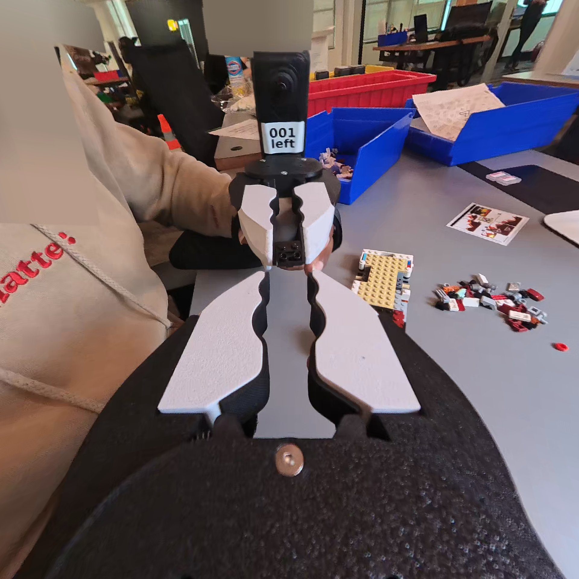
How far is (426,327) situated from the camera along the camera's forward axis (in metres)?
0.265

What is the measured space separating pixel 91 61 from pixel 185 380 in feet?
18.500

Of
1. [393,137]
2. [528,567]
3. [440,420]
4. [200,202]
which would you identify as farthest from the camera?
[393,137]

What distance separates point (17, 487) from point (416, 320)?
0.333 m

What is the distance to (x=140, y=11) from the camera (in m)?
4.375

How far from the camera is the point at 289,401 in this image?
0.224 metres

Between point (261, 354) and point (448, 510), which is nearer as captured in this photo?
point (448, 510)

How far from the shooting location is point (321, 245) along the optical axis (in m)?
0.159

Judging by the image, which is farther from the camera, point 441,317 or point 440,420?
point 441,317

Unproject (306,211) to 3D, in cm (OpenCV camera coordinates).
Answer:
(1.2, -5.5, 17.0)

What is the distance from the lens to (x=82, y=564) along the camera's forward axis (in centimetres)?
3.8

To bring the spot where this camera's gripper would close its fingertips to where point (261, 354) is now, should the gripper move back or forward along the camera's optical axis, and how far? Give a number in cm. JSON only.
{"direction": "back", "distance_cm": 6.7}

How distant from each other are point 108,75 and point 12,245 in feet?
16.574

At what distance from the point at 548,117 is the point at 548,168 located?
0.392 feet

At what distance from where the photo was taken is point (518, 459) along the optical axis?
0.179 m

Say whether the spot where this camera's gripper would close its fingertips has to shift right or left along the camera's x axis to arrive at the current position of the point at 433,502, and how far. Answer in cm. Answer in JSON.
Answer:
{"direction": "right", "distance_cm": 2.6}

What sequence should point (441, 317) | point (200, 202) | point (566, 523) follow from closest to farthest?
point (566, 523) < point (441, 317) < point (200, 202)

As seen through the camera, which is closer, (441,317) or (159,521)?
(159,521)

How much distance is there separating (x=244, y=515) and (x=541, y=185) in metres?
0.671

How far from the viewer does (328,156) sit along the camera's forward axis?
643mm

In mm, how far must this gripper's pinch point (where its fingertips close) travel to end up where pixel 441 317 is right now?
216

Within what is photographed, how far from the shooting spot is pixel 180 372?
0.072 m

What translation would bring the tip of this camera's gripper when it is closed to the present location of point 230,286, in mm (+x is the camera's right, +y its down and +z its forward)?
(-83, 4, 198)

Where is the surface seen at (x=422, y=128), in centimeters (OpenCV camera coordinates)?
(32.8, -39.5, 59.8)

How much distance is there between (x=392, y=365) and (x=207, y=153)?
1156 mm

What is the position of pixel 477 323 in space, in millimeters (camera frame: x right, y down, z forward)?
(202, 37, 261)

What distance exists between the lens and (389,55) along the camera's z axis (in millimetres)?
3043
